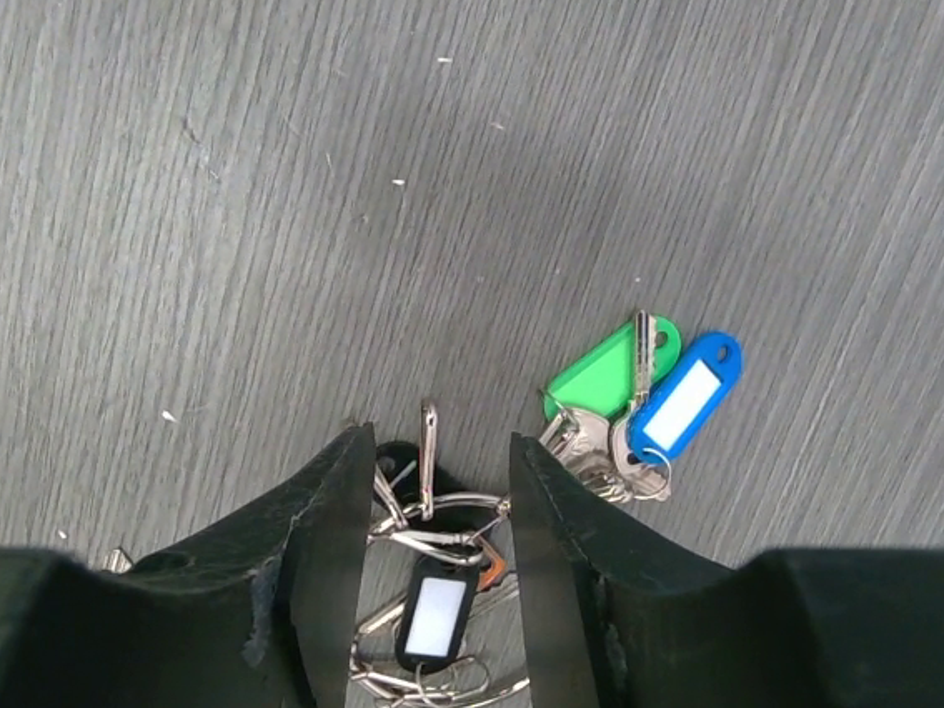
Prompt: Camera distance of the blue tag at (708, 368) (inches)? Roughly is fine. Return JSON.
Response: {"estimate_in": 8}

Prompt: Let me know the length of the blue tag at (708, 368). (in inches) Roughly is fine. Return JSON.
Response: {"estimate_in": 2}

